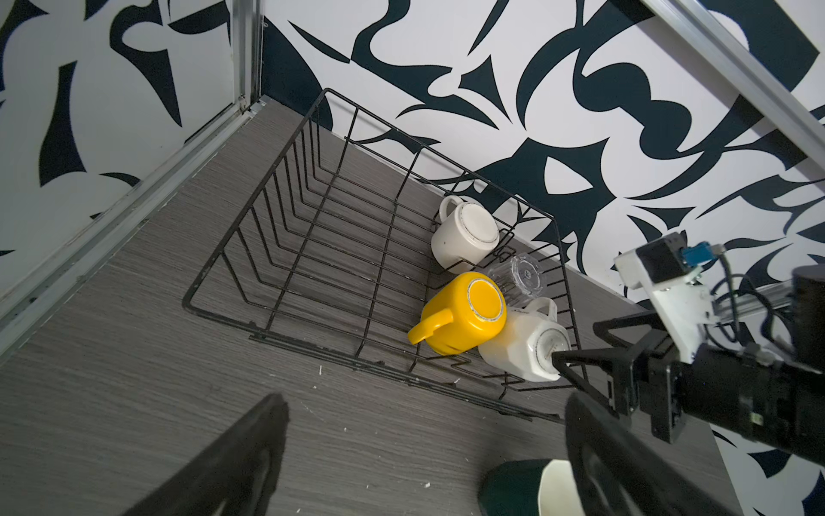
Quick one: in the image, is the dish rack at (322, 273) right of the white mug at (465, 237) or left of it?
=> left
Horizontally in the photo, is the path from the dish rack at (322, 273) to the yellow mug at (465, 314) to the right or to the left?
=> right
